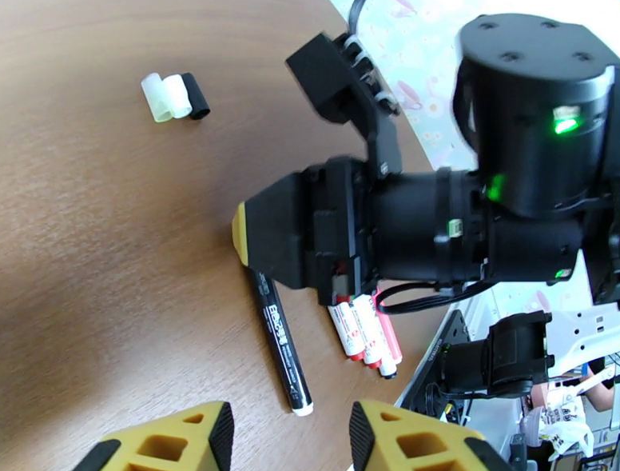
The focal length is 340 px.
true distance the spot at 137,103 to the spot at 518,191	23.1 centimeters.
the spot at 102,66 distance from viewpoint	18.5 centimeters.
the spot at 354,39 distance to camera	16.7 centimeters.
shallower of the spot at 518,191 and the spot at 137,103	The spot at 518,191.
distance camera to the spot at 524,464	51.0 centimeters.
range to the spot at 349,184	13.9 centimeters.
the spot at 260,380 depth (from camera)	20.5 centimeters.
